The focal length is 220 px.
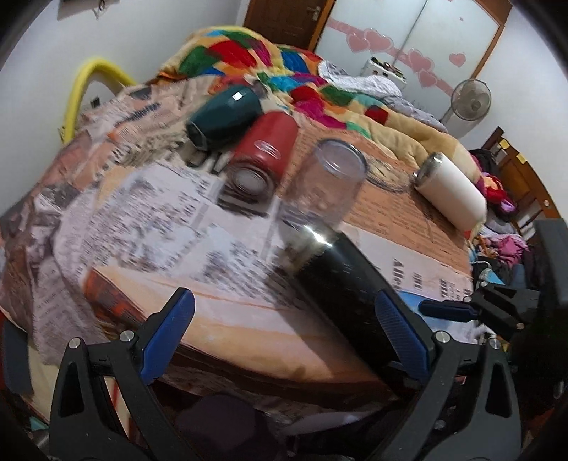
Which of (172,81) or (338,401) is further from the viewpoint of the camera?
(172,81)

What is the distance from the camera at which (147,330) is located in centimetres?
7.0

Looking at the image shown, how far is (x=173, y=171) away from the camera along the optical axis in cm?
23.1

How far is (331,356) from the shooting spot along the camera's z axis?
0.169 metres

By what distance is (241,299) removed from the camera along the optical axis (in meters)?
0.177

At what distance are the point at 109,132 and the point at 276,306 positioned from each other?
0.433 meters

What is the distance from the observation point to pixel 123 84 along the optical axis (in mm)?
790

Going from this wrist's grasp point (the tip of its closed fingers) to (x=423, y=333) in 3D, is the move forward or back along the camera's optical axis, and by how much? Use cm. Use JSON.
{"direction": "back", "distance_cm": 6.3}

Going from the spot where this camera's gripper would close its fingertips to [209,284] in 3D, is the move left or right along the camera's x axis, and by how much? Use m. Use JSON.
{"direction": "left", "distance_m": 0.064}

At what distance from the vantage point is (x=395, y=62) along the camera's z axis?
1.346m

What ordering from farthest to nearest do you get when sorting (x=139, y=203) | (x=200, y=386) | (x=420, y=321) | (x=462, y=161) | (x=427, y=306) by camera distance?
(x=462, y=161), (x=200, y=386), (x=139, y=203), (x=427, y=306), (x=420, y=321)

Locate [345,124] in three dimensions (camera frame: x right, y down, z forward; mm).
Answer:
(181, -309, 575)

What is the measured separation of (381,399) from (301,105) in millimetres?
659

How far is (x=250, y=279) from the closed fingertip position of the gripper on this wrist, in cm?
6.6

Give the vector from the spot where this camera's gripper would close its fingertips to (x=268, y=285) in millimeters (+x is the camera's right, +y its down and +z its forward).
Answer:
(-14, 16, 59)

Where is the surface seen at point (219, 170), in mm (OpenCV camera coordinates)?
(-78, -70, 247)

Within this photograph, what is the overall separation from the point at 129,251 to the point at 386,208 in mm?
318

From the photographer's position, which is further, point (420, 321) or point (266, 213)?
point (266, 213)

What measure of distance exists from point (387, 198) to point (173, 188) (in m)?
0.286

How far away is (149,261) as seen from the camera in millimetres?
172

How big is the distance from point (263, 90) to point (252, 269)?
438mm

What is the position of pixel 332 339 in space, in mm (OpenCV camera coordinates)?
(43, 100, 177)

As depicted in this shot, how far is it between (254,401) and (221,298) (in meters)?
0.203

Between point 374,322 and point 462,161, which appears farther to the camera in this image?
point 462,161

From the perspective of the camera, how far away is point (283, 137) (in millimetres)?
220

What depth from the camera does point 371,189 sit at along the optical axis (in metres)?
0.295

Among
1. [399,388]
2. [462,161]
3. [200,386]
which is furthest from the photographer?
[462,161]
